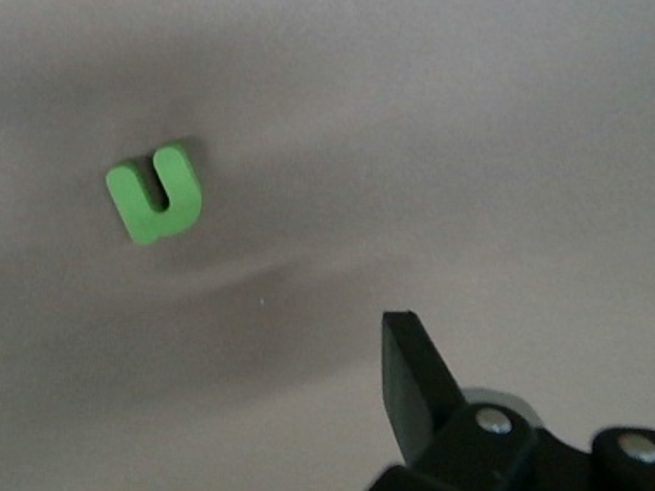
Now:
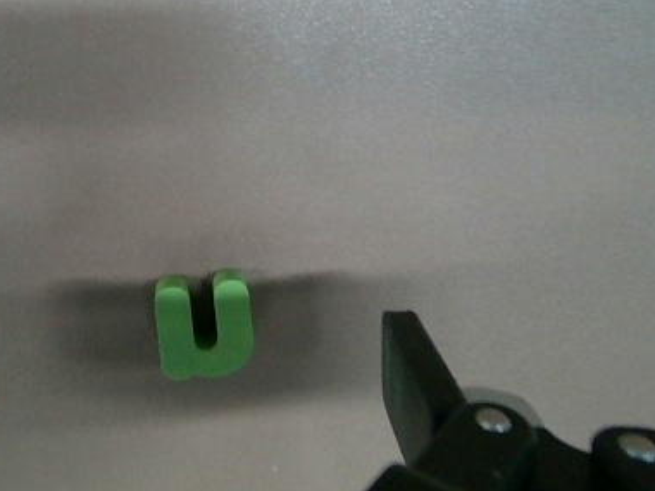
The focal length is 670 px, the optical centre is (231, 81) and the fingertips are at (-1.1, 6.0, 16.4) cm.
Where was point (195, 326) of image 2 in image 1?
[148, 195]
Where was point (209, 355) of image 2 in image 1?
[167, 216]
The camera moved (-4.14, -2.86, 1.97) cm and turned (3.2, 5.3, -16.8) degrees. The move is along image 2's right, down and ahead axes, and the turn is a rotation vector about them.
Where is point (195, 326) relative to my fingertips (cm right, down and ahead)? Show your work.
Same point in image 1: (148, 195)
Lens distortion: small
With the camera's turn undone = (148, 195) rotated by (-3.2, -5.3, 16.8) degrees = (48, 197)
Disparity in x = 48 - 195 = -147 px
Pixels from centre = 48 - 231 = -183 px
Depth = (focal length * move right - pixels from centre * move ahead) / disparity = (670 * (-4.14) - (-183) * 1.97) / (-147) = (-2773.8 - (-360.51)) / (-147) = -2413.29 / (-147) = 16.4 cm
Right of the camera = (x - centre x) * depth / focal length = (195 - 231) * 16.4 / 670 = -0.9 cm
Down from the camera = (y - centre y) * depth / focal length = (326 - 81) * 16.4 / 670 = 6.0 cm
Offset = (right, down, depth) - fingertips = (-0.9, 6.0, 16.4) - (-1.1, 6.0, 16.4) = (0.2, 0.0, 0.0) cm
Between the fingers? yes
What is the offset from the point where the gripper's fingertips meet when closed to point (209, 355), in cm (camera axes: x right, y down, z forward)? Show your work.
Same point in image 1: (167, 216)
Lens distortion: small
With the camera's turn undone = (167, 216) rotated by (-3.2, -5.3, 16.8) degrees = (60, 223)
Disparity in x = 60 - 209 = -149 px
Pixels from centre = 60 - 231 = -171 px
Depth = (focal length * move right - pixels from centre * move ahead) / disparity = (670 * (-4.14) - (-171) * 1.97) / (-149) = (-2773.8 - (-336.87)) / (-149) = -2436.93 / (-149) = 16.4 cm
Right of the camera = (x - centre x) * depth / focal length = (209 - 231) * 16.4 / 670 = -0.5 cm
Down from the camera = (y - centre y) * depth / focal length = (355 - 81) * 16.4 / 670 = 6.7 cm
Offset = (right, down, depth) - fingertips = (-0.5, 6.7, 16.4) - (-1.1, 6.0, 16.4) = (0.6, 0.7, 0.0) cm
Between the fingers? yes
